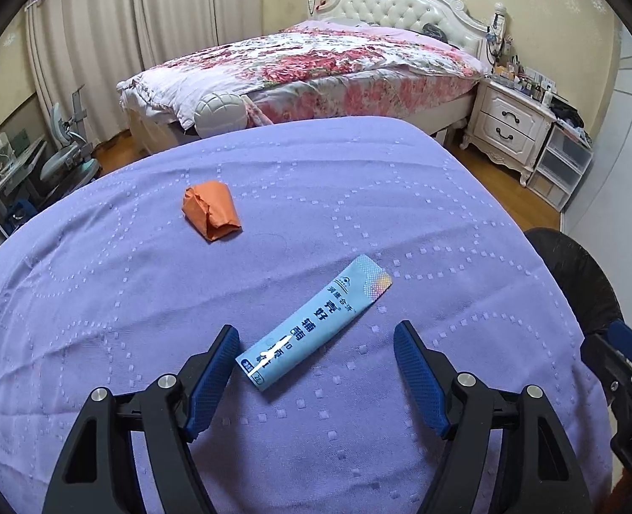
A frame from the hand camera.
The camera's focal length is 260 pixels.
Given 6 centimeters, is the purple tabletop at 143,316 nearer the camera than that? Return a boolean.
false
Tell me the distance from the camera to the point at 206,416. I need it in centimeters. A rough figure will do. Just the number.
7
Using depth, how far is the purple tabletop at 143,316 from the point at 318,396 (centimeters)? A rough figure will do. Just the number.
11
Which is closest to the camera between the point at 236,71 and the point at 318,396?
point at 318,396
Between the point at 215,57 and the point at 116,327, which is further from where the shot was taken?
point at 215,57
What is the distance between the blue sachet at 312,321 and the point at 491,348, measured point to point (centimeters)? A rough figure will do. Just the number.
9
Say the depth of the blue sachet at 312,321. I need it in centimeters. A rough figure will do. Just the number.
11
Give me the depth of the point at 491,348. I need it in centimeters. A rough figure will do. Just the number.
11
